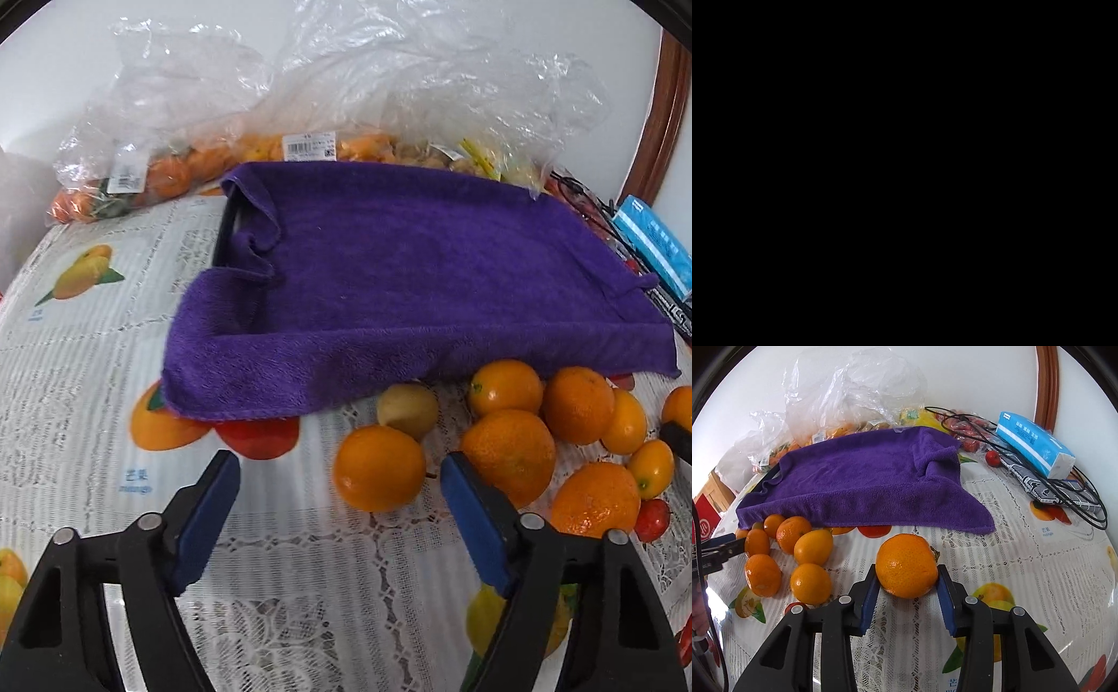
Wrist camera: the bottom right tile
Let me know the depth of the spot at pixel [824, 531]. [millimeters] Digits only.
140

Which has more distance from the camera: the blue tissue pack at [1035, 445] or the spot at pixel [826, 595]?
blue tissue pack at [1035, 445]

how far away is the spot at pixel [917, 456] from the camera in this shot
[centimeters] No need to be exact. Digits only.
22

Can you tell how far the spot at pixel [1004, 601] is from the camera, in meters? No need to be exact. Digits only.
0.10

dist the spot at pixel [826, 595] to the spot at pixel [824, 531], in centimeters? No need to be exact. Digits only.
6

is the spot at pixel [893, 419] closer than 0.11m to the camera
No

